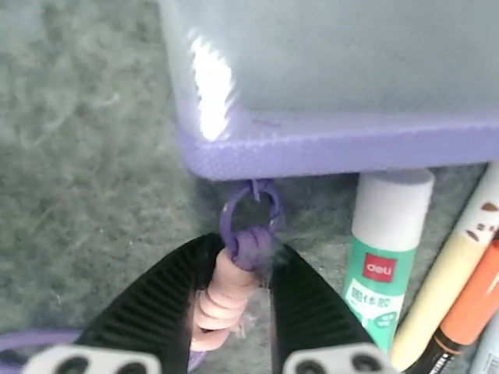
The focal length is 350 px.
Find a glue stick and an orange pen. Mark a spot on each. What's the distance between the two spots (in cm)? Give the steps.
Glue stick: pixel (386, 242), depth ≈ 10.2 cm
Orange pen: pixel (472, 305), depth ≈ 12.0 cm
Difference in the image plane ≈ 4.3 cm
Depth difference = 12.0 − 10.2 = 1.8 cm
Total distance = √(difference in the image plane² + depth difference²) = √(4.3² + 1.8²) = 4.7 cm
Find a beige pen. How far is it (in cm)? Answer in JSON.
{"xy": [444, 289], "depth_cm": 11.9}
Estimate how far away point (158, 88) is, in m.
0.103
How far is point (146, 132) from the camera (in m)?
0.108
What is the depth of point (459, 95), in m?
0.103
